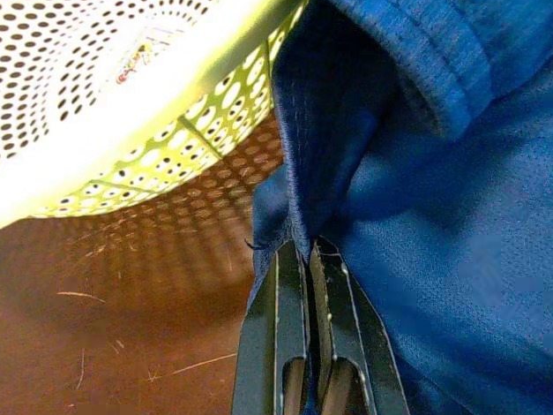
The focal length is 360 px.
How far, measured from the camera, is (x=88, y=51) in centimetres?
24.2

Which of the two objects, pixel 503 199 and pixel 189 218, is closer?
pixel 503 199

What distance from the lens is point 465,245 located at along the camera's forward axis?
91mm

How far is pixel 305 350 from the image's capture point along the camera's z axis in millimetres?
66

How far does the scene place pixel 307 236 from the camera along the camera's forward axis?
0.296 feet

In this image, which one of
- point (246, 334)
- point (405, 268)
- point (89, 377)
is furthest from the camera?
point (89, 377)

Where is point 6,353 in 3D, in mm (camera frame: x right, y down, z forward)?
(-147, 79, 194)

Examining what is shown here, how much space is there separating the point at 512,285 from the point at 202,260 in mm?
133

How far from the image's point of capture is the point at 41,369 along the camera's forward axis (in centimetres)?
18.4

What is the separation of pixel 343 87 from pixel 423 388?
81 mm

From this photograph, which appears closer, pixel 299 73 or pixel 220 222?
pixel 299 73

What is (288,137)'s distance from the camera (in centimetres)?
7.9

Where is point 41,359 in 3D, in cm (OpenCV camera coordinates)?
(-12.3, 8.0, 18.6)

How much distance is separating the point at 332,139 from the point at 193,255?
11.3 centimetres

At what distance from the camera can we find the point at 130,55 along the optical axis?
23.1 centimetres

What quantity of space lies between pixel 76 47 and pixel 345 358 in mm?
271

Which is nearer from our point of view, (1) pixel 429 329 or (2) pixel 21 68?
(1) pixel 429 329

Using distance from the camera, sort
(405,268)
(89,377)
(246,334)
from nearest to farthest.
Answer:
(246,334) → (405,268) → (89,377)

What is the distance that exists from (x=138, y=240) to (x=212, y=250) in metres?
0.046

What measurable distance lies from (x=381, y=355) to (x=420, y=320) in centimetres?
3.5

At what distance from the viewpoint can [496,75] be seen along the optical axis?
0.065 m

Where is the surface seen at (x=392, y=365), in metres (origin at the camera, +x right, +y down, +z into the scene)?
(0.021, 0.029, 0.065)

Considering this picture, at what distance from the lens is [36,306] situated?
0.200 meters
